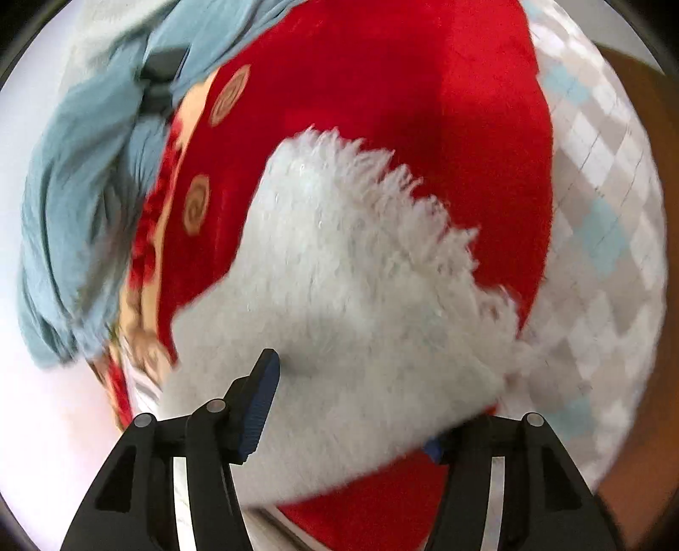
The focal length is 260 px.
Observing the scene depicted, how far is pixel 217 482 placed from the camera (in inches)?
1.64

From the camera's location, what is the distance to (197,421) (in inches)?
2.47

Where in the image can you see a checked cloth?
(607, 212)

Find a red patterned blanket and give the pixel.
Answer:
[382,76]

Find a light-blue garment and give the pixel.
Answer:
(85, 191)

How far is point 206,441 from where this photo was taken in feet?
0.182
